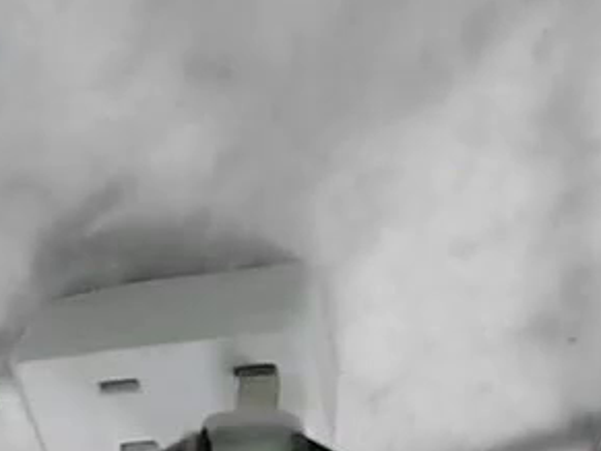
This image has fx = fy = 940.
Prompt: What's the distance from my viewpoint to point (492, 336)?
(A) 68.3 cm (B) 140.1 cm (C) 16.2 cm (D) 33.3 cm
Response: (C)

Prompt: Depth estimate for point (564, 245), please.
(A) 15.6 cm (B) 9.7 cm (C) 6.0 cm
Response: (A)

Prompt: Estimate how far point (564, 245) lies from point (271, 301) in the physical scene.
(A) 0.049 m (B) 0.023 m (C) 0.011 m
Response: (A)

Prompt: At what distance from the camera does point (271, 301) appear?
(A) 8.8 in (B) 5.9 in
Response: (B)

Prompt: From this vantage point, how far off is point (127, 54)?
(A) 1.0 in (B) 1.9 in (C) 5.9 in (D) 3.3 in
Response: (C)

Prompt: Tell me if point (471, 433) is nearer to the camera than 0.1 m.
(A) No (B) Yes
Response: (A)

